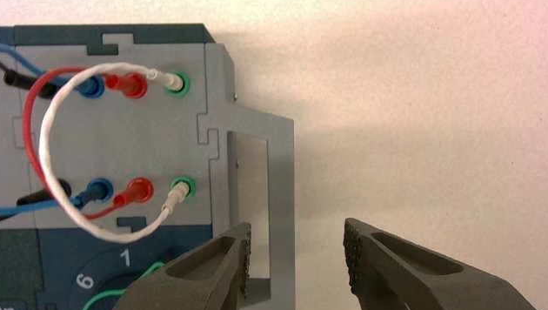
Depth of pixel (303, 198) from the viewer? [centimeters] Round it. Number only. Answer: 29
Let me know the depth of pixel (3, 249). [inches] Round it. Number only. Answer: 8
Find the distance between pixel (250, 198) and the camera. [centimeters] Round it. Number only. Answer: 29
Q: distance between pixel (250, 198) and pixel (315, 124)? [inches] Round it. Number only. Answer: 3
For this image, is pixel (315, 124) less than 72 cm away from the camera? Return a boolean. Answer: True
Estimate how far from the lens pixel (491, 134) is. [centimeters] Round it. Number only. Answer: 29
